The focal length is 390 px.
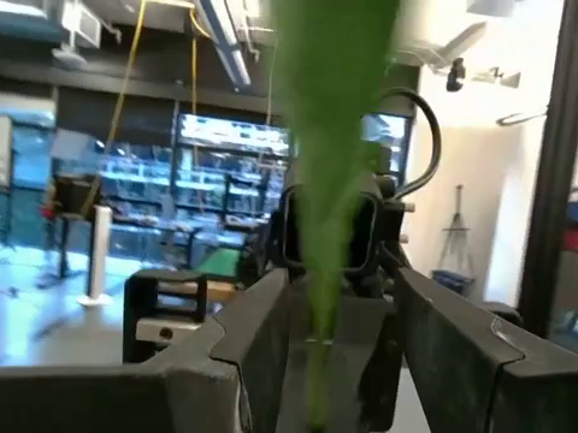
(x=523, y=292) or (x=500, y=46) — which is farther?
(x=500, y=46)

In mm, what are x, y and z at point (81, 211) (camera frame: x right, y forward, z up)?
(-1964, 3764, 49)

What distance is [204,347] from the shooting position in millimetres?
64

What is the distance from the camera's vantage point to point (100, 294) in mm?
3752

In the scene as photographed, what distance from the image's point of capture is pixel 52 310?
336.7cm

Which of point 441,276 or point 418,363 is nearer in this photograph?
point 418,363

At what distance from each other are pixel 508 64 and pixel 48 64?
203.67 inches

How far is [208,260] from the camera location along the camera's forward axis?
239.6 centimetres

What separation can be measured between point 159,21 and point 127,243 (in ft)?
8.25

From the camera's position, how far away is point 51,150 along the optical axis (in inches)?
175.90

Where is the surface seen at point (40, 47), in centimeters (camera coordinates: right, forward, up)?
(-275.2, 442.3, 187.4)

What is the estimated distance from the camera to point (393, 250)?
19.8cm

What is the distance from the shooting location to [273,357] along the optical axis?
0.265ft

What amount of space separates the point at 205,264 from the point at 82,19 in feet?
11.26

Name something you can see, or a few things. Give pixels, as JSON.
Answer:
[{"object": "stem", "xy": [320, 343]}]

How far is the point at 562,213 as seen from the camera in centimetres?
49.2

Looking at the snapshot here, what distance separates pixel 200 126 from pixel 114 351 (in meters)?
2.67
